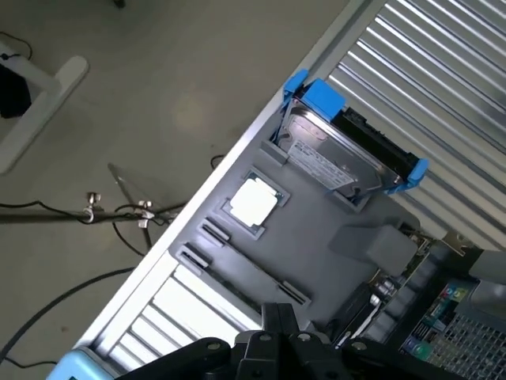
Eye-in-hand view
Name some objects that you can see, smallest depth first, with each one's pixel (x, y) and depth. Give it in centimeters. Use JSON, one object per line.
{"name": "light blue plastic object", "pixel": [417, 175], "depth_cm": 20.3}
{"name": "light blue plastic object", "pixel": [297, 80], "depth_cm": 20.8}
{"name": "light blue plastic object", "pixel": [319, 96], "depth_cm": 21.2}
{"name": "hard drive", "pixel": [346, 155], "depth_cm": 23.0}

